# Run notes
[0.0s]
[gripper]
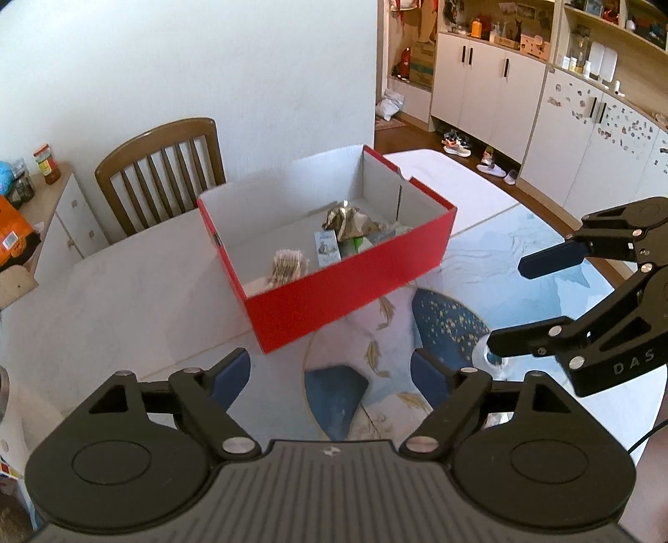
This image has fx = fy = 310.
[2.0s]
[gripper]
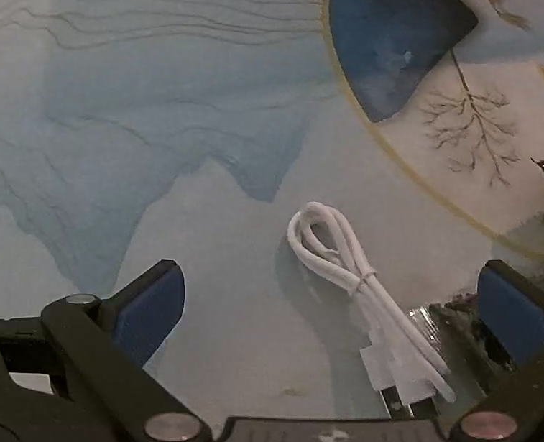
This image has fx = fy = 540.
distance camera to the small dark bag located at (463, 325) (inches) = 6
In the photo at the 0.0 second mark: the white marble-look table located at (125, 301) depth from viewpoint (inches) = 16
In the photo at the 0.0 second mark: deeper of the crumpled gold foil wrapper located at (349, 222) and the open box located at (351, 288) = crumpled gold foil wrapper
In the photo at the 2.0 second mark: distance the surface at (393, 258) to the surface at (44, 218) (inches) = 5
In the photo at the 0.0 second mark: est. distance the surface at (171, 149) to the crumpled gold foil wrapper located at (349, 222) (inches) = 34
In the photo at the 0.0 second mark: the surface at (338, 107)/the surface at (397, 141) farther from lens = surface at (397, 141)
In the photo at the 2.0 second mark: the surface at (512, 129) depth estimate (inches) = 8
